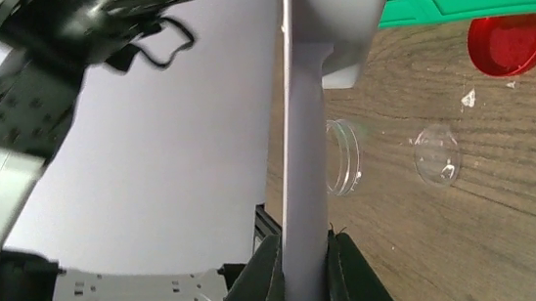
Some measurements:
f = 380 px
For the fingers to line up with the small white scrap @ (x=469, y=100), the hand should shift 14 cm right.
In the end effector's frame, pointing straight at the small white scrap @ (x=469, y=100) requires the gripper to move down.
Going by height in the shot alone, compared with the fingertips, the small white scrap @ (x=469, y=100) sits higher.
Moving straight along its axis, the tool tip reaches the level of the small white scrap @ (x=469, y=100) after 23 cm.
